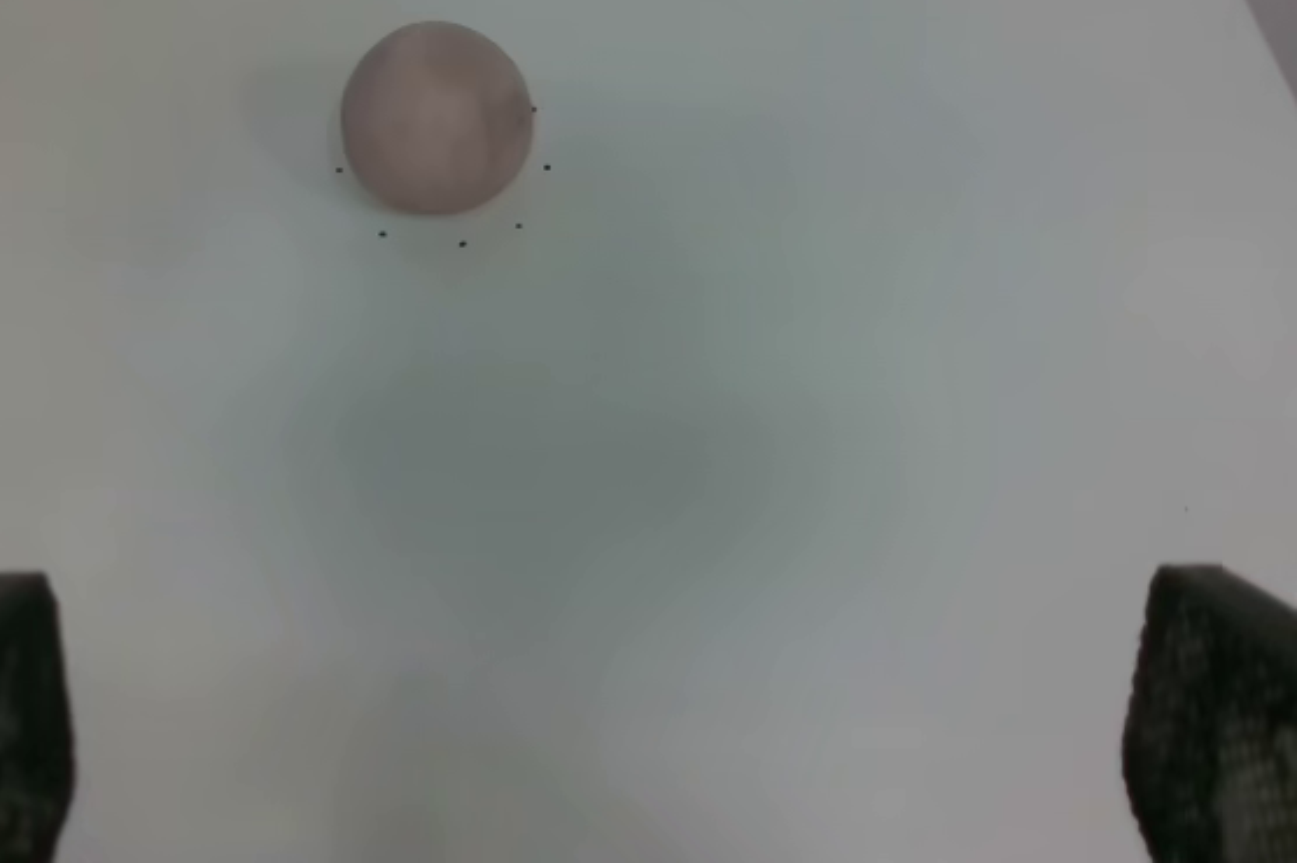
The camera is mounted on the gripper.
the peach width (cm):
6
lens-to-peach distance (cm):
44
